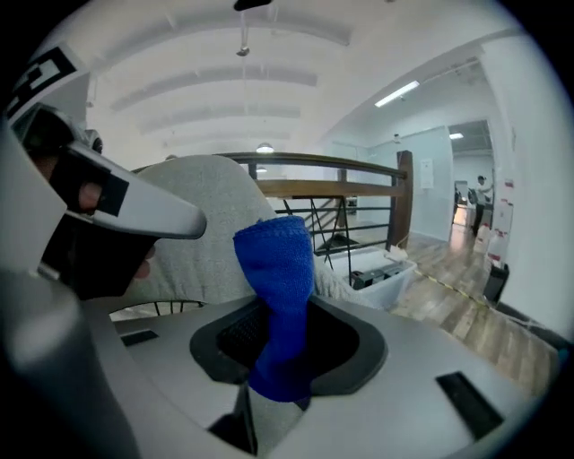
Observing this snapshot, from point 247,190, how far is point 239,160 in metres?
0.780

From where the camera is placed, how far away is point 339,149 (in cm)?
354.5

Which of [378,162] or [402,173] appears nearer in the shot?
[402,173]

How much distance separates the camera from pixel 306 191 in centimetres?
27.3

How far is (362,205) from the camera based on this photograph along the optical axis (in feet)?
12.838

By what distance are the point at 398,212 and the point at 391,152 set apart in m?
2.899

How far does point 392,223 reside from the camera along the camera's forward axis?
1248mm

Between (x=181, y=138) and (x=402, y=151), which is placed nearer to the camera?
(x=402, y=151)

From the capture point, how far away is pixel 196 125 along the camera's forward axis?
11.190ft

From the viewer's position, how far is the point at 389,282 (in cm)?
59.9

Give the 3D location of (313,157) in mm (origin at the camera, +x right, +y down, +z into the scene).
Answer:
(183, -514, 902)

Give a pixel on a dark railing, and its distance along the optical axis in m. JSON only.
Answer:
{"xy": [304, 161], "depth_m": 0.910}

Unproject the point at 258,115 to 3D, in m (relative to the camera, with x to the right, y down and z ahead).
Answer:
(-0.944, -3.679, 3.590)

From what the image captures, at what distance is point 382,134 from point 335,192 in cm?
421.3

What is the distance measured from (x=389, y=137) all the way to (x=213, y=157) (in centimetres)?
446.0

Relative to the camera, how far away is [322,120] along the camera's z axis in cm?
258.5

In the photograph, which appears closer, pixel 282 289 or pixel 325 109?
pixel 282 289

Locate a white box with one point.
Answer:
(381, 268)

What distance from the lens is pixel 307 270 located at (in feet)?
0.308
